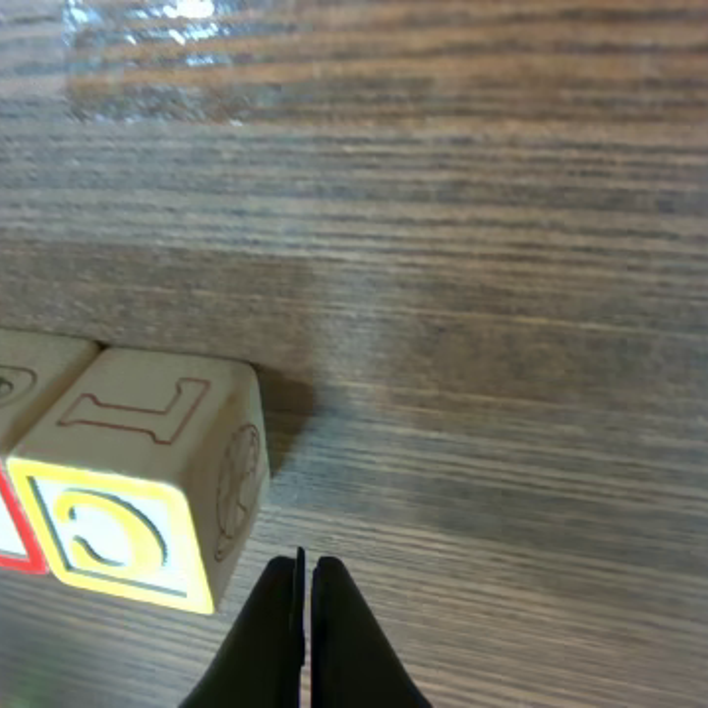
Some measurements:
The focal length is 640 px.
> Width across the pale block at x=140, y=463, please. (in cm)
4.1 cm, roughly.
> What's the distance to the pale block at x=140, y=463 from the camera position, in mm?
Close to 89 mm.
